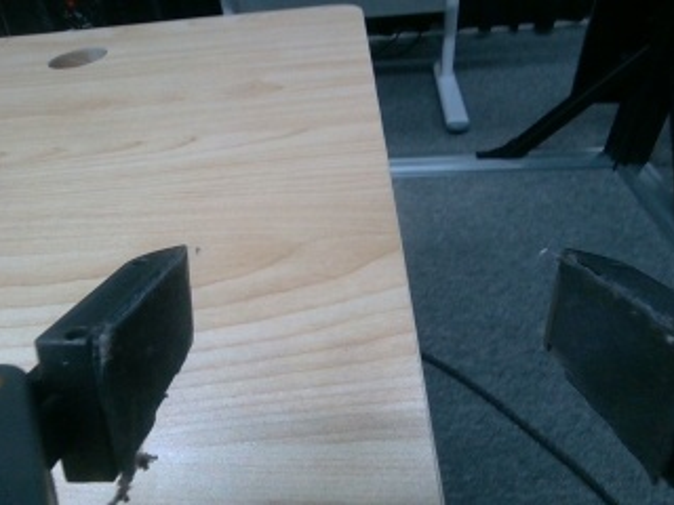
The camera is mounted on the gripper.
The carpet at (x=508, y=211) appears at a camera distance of 1.09 m.
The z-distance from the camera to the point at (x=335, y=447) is 0.13 m.
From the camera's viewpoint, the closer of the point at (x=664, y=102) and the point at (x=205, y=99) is the point at (x=205, y=99).
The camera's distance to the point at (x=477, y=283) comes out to 0.94 m.
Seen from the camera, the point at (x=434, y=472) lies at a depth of 0.12 m.
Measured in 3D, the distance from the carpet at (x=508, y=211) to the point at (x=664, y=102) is 0.41 m.
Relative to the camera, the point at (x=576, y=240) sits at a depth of 1.00 m.
